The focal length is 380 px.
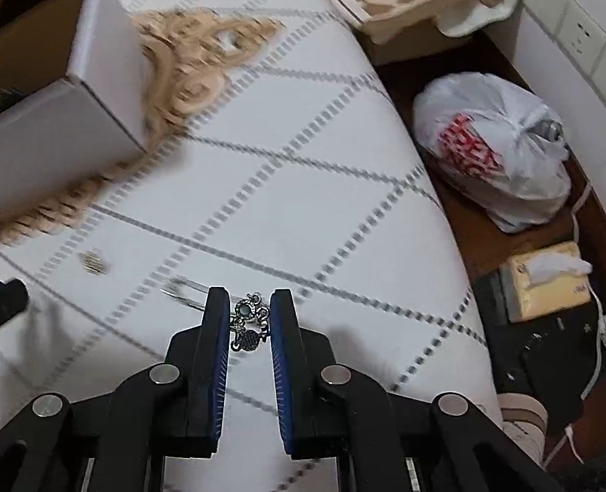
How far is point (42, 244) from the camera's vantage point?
0.196 m

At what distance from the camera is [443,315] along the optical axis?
15.4 cm

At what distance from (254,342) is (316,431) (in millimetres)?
97

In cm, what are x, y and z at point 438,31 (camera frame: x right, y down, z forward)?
(24.9, -35.9, 56.0)

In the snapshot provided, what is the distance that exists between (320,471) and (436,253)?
105 mm

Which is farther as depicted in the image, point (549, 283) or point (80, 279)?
point (549, 283)

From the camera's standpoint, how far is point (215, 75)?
8.58 inches

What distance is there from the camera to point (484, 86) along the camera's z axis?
53.5cm

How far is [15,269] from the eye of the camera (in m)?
0.193

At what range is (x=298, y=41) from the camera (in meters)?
0.217

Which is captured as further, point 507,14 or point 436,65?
point 436,65

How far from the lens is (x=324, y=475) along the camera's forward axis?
13.9 centimetres

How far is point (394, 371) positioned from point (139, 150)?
0.580 feet

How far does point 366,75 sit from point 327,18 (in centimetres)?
5.9

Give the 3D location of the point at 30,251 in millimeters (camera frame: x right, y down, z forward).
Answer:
(-169, 8, 196)

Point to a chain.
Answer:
(247,324)

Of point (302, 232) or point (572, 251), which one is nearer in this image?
point (302, 232)

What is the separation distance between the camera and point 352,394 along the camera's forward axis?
72 millimetres
